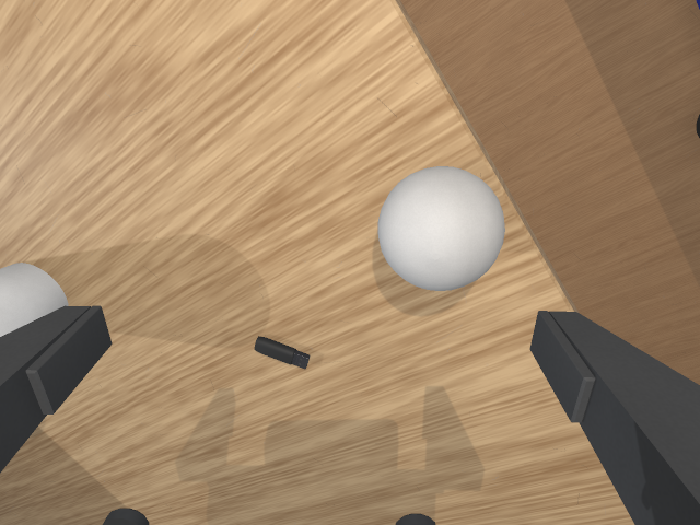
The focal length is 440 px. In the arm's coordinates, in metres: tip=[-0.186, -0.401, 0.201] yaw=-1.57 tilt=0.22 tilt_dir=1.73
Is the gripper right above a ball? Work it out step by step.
Ball: at (441, 228)
Going straight down, the gripper lands at: (403, 160)
Gap right in the image ≈ 0.027 m
Gap up in the image ≈ -0.014 m
Image right, in the arm's axes = (cos(yaw), sin(yaw)) = (cos(-1.57), sin(-1.57)) = (0.001, -1.000)
Image up, in the arm's axes = (-sin(yaw), cos(yaw)) = (1.000, 0.001)
Move = gap right × image right + gap up × image up = 0.027 × (0.001, -1.000) + (-0.014) × (1.000, 0.001) = (-0.014, -0.027) m
Goal = tip + move = (-0.186, -0.401) + (-0.014, -0.027) = (-0.200, -0.428) m
Distance to move = √((-0.014)² + (-0.027)²) = 0.030 m
Lined up (within 0.02 m)? 0.030 ≥ 0.02, so no
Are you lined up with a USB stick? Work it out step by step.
USB stick: at (281, 352)
Going straight down, the gripper lands at: (403, 160)
Gap right in the image ≈ -0.083 m
Gap up in the image ≈ -0.153 m
Image right, in the arm's axes = (cos(yaw), sin(yaw)) = (cos(-1.57), sin(-1.57)) = (0.001, -1.000)
Image up, in the arm's axes = (-sin(yaw), cos(yaw)) = (1.000, 0.001)
Move = gap right × image right + gap up × image up = -0.083 × (0.001, -1.000) + (-0.153) × (1.000, 0.001) = (-0.153, 0.083) m
Goal = tip + move = (-0.186, -0.401) + (-0.153, 0.083) = (-0.339, -0.318) m
Distance to move = √((-0.153)² + 0.083²) = 0.174 m
Lined up (within 0.02 m)? 0.174 ≥ 0.02, so no
